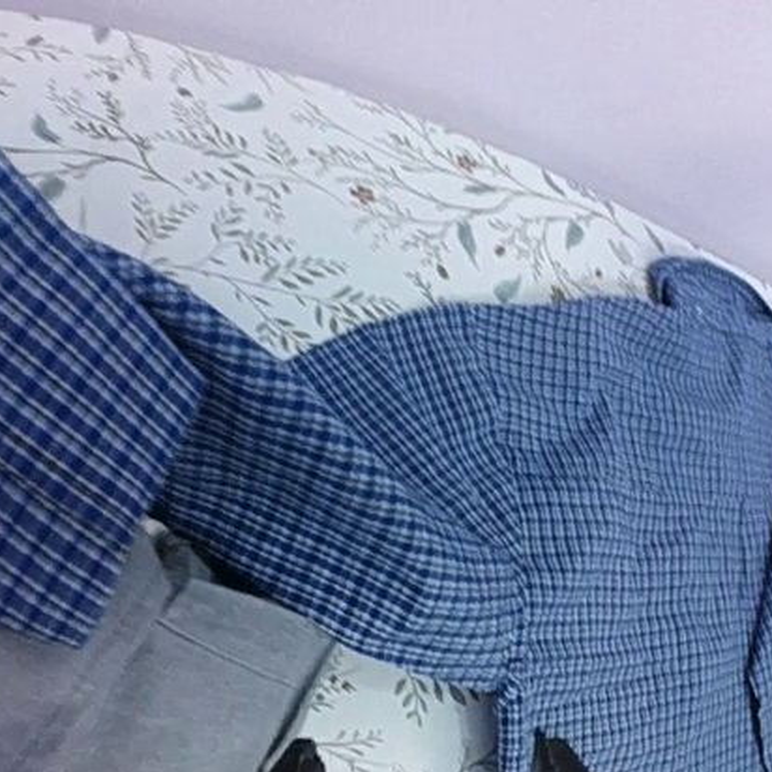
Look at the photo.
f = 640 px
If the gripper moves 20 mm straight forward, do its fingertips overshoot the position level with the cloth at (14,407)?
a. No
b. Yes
a
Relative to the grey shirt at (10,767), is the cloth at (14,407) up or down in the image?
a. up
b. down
a
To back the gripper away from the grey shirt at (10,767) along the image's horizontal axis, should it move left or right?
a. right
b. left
a
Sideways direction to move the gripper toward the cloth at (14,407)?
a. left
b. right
a
